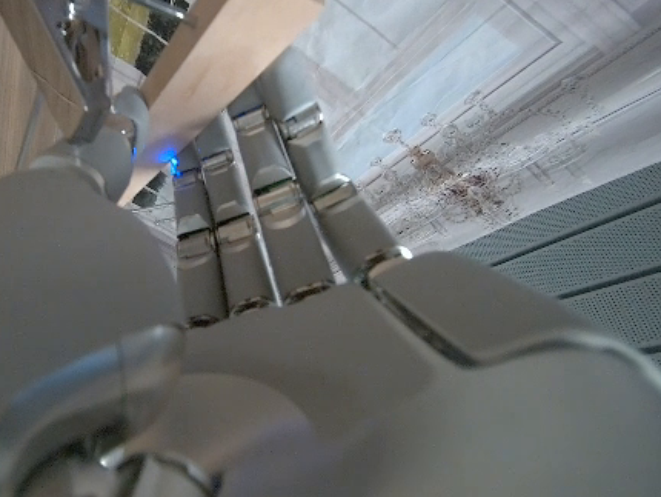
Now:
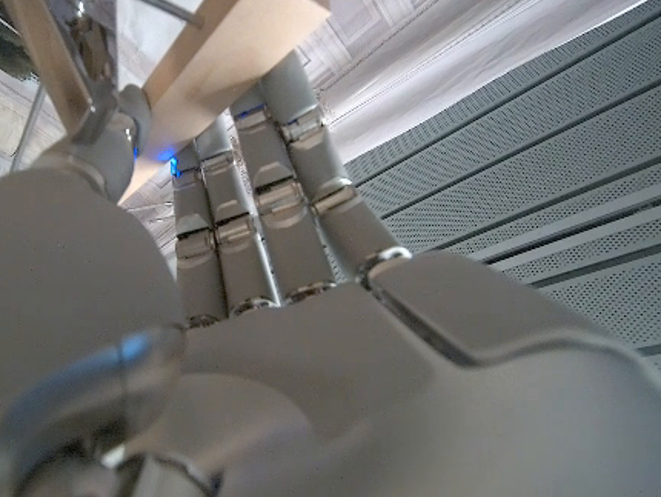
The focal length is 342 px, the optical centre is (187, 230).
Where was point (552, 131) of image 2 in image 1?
out of view
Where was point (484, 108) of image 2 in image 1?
out of view
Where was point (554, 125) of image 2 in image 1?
out of view
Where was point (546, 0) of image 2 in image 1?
out of view
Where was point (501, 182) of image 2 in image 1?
out of view
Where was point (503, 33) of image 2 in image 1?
out of view
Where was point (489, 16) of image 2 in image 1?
out of view
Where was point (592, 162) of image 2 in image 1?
out of view
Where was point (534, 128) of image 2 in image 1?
out of view
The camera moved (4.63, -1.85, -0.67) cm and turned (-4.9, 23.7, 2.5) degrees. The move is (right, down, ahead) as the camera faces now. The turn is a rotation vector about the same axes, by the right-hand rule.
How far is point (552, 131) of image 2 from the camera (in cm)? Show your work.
In image 1: out of view, so can't triangulate
Depth by eye ~ 108.8 cm
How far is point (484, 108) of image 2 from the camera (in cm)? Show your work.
In image 1: out of view, so can't triangulate
Depth by eye ~ 124.7 cm
